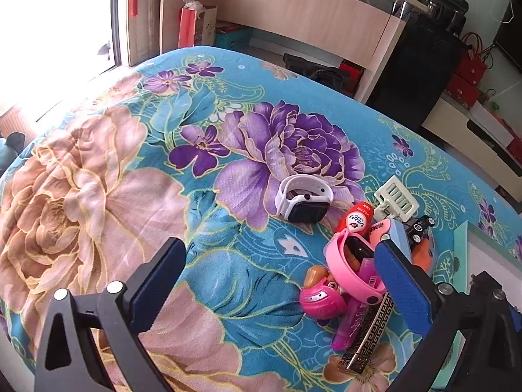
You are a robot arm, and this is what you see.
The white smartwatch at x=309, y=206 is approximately 4.9cm in width.
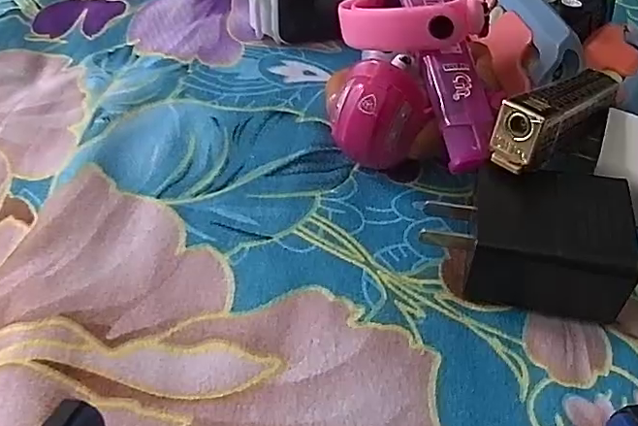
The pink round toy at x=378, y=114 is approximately 3.0cm in width.
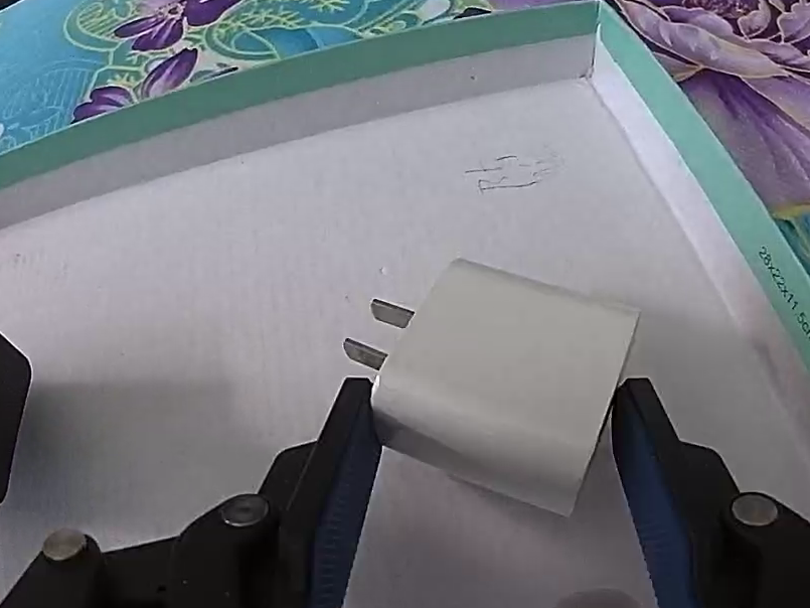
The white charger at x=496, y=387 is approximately 4.2cm in width.
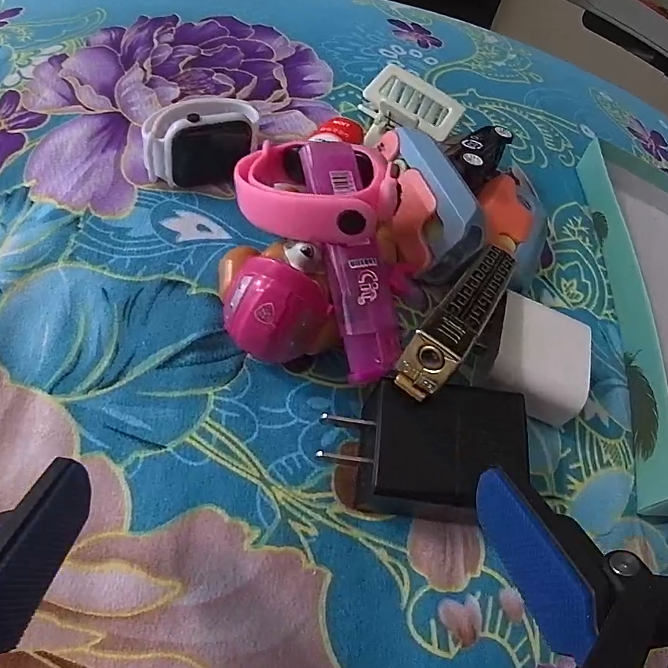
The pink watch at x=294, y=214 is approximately 5.3cm in width.
